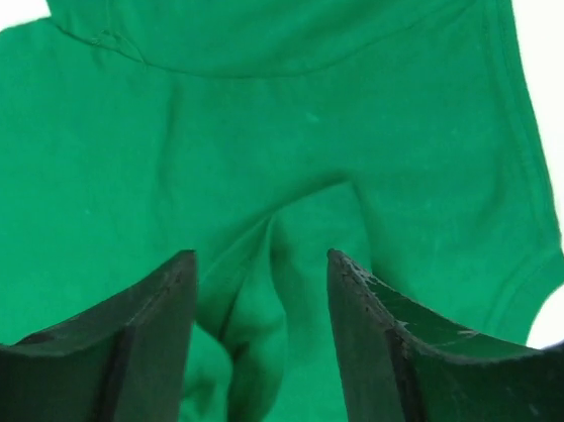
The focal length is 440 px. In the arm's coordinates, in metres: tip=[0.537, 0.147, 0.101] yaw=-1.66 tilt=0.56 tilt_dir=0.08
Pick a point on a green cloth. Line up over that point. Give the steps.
Green cloth: pixel (256, 108)
Spot straight below the gripper: (277, 198)
Error right in the picture ≈ -0.010 m
Error up in the picture ≈ 0.045 m
Picture right, in the arm's axes = (cos(yaw), sin(yaw)) = (cos(-1.66), sin(-1.66)) = (-0.089, -0.996)
Picture up, in the arm's axes = (-sin(yaw), cos(yaw)) = (0.996, -0.089)
Move = error right × picture right + error up × picture up = -0.010 × (-0.089, -0.996) + 0.045 × (0.996, -0.089) = (0.046, 0.006) m
Target = tip + move = (0.537, 0.147) + (0.046, 0.006) = (0.583, 0.153) m
Length of the move = √(0.046² + 0.006²) = 0.046 m
Lined up before moving (within 0.02 m)? 0.046 ≥ 0.02, so no
